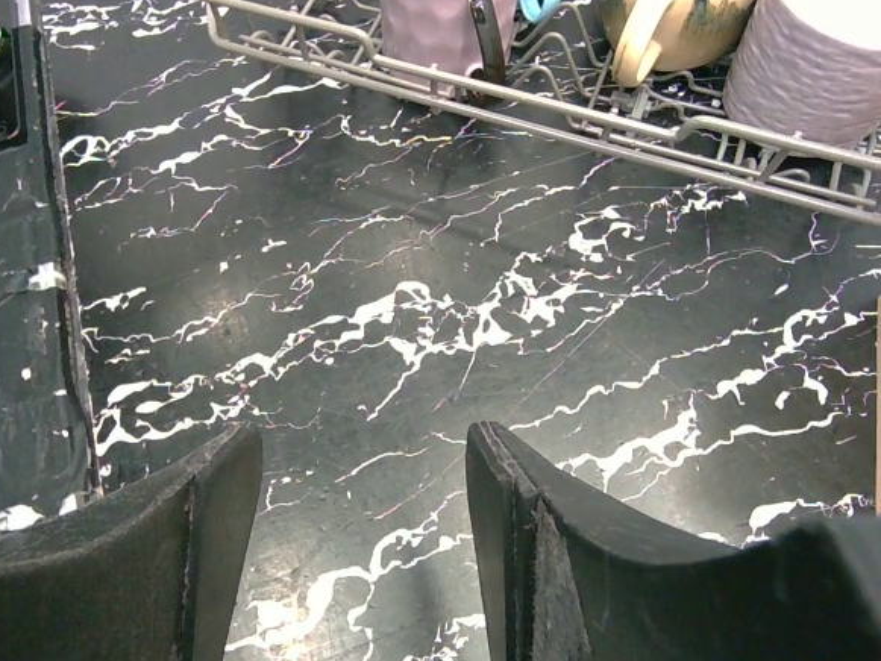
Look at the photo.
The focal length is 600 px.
**Please say if the cup at (805, 72) is on the left or right of the tool.**
right

**How far ahead along the tool axis is the cup at (805, 72) from the TCP? [millimeters]**
237

